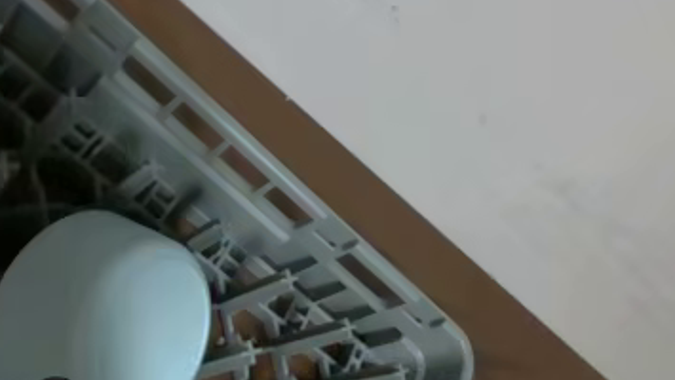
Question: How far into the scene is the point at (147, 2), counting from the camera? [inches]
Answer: about 20.0 in

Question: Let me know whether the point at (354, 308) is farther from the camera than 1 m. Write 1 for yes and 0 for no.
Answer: 0

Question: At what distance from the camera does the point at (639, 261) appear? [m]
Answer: about 0.597 m

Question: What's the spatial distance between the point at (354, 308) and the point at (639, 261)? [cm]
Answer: about 31.0 cm

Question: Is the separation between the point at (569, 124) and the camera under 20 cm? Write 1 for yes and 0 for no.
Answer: 0

